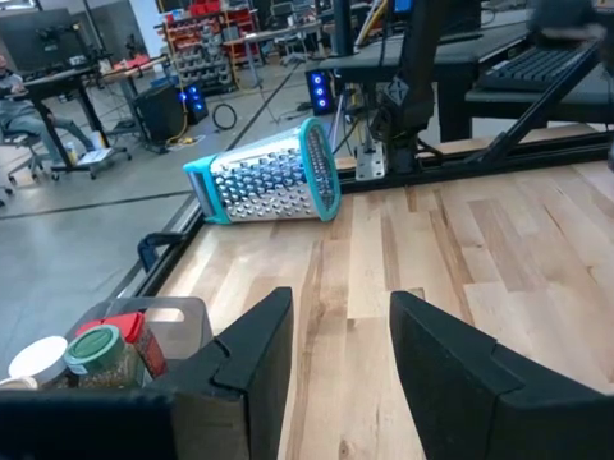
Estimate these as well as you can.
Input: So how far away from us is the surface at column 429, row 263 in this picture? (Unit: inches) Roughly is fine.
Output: Approximately 21 inches.
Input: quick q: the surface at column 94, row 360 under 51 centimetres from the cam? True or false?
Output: true
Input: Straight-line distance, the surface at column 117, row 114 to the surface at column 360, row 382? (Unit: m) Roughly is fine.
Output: Around 5.27 metres.
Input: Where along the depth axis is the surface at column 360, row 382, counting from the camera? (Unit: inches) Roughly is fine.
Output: Roughly 15 inches.
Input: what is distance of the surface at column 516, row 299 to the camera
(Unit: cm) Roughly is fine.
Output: Looks like 44 centimetres.
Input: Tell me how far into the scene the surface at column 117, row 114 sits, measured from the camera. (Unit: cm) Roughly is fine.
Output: Roughly 488 centimetres.
